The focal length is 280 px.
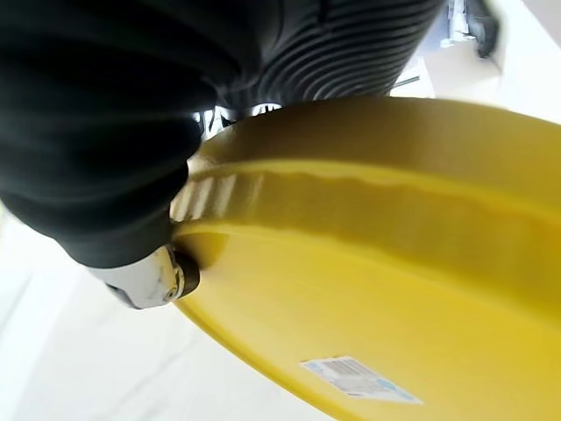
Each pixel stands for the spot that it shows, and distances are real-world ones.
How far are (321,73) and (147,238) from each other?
0.204 ft

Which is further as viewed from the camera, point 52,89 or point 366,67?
point 366,67

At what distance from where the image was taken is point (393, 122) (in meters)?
0.061

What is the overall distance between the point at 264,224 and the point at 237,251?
3.7 cm

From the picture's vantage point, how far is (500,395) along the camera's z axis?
119 mm

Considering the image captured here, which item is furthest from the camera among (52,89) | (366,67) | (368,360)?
(368,360)

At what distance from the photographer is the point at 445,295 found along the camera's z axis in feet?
0.268

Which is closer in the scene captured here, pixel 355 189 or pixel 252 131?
pixel 355 189

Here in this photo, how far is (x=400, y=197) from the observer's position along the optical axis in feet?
0.177

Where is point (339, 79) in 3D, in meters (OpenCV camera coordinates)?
(0.019, -0.039, 0.073)

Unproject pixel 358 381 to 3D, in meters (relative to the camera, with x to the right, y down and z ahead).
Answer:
(0.050, 0.082, 0.149)

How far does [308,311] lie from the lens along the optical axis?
0.389 feet

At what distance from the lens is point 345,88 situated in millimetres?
76

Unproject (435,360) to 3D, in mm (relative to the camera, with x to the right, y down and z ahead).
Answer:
(72, 57, 118)

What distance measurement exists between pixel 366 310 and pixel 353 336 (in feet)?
0.073

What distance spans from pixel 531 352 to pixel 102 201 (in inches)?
5.19

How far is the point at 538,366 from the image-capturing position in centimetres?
9.3

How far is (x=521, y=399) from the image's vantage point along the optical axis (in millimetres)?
115

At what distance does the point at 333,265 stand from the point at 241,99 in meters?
0.060

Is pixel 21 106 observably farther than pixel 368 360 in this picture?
No

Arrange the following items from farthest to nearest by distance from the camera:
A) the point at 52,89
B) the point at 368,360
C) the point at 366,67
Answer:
1. the point at 368,360
2. the point at 366,67
3. the point at 52,89

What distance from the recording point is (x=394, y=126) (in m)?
0.060
